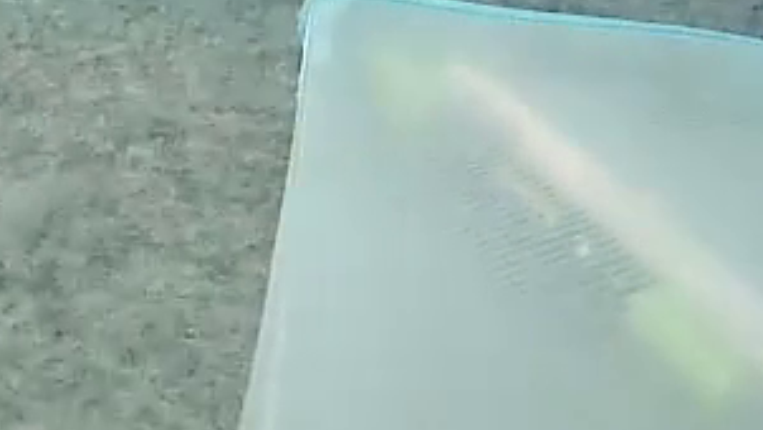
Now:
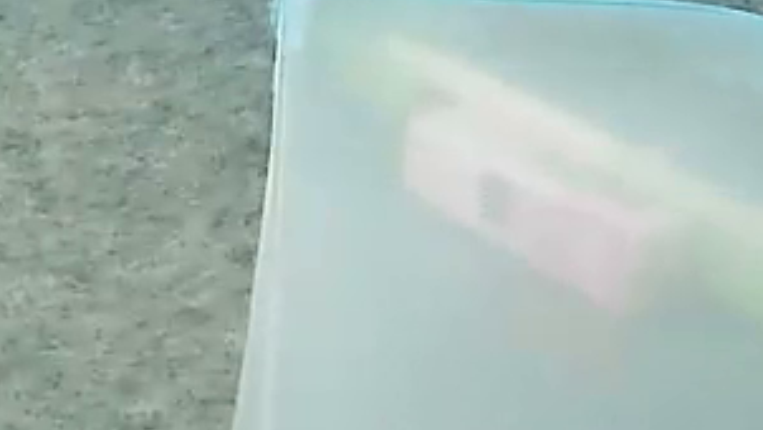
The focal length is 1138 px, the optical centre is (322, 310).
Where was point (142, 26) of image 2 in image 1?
[291, 27]
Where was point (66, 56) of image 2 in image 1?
[216, 51]
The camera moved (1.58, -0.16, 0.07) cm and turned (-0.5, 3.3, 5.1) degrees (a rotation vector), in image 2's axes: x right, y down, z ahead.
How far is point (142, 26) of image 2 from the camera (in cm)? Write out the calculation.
Same point in image 1: (291, 27)
Lens distortion: small
With the camera's turn undone = (291, 27) rotated by (0.5, -3.3, -5.1) degrees = (199, 22)
Disparity in x = 199 − 142 = 57 px
Pixels from centre = 199 − 322 = -123 px
Depth = (focal length × move right − pixels from centre × move ahead) / disparity = (1138 × 1.58 − (-123) × 0.07) / 57 = (1798.04 − (-8.61)) / 57 = 1806.65 / 57 = 31.7 cm
